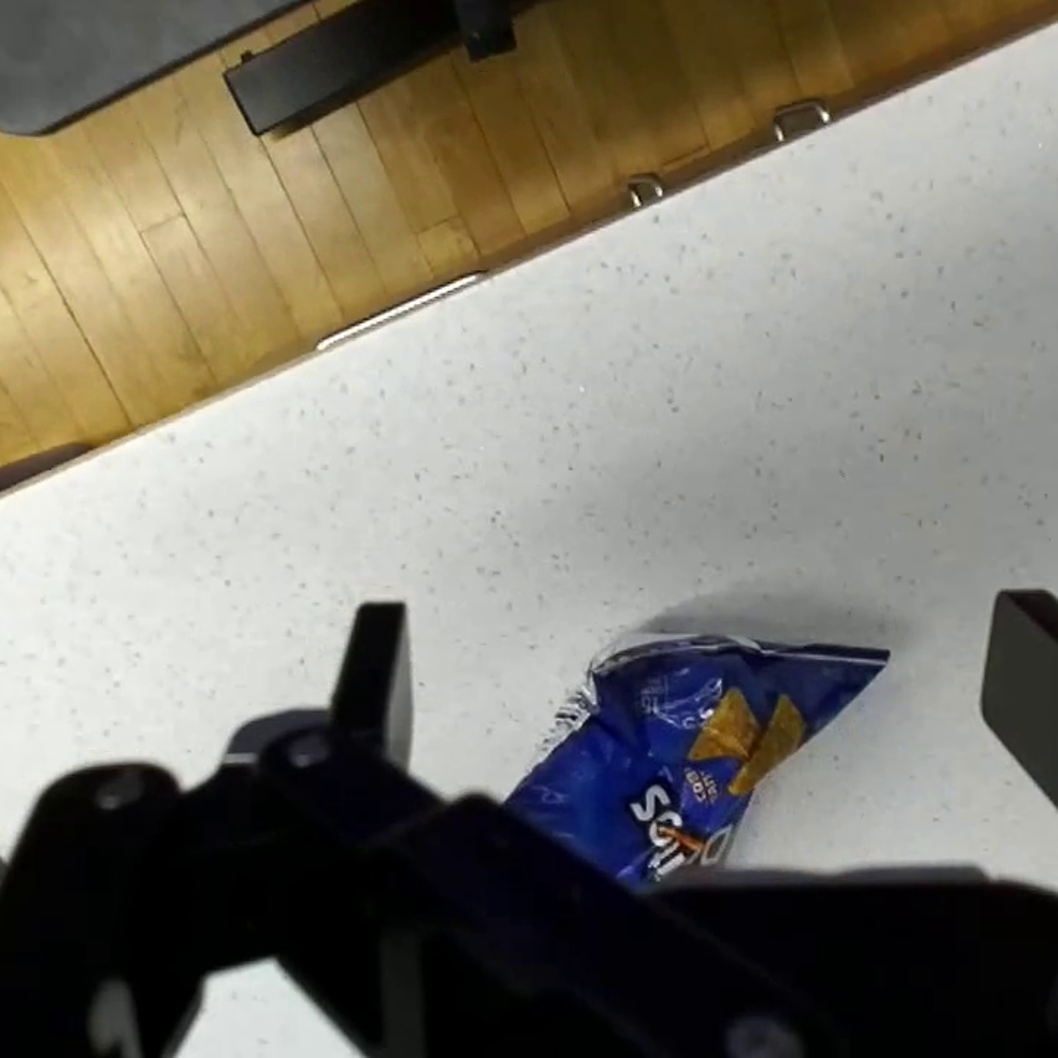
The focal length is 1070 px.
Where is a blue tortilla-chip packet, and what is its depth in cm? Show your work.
Pixel: (685, 756)
Opposite edges: (613, 653), (759, 782)
Size in pixels = √((759 - 613)² + (782 - 653)²) = 195 px
Actual size ≈ 7.4 cm
Depth = focal length × actual size / size in pixels = 1070 × 7.4 / 195 = 40.6 cm
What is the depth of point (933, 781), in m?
0.49
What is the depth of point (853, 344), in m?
0.44
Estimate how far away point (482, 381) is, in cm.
43.4
